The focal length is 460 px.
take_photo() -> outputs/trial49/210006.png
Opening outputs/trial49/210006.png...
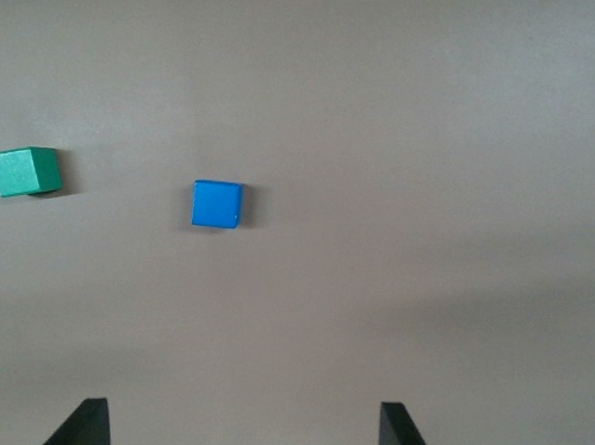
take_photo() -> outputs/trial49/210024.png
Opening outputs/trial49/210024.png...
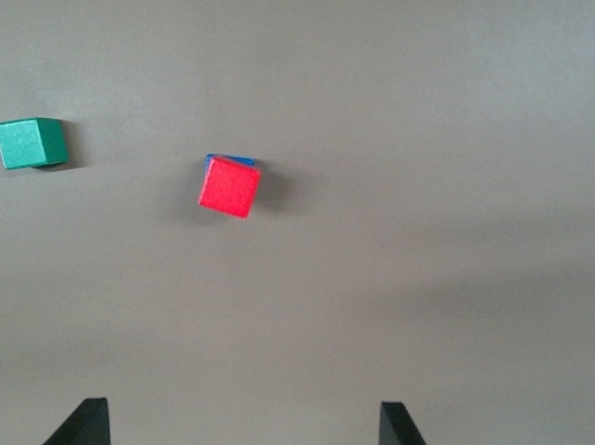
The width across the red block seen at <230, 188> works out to 5 centimetres.
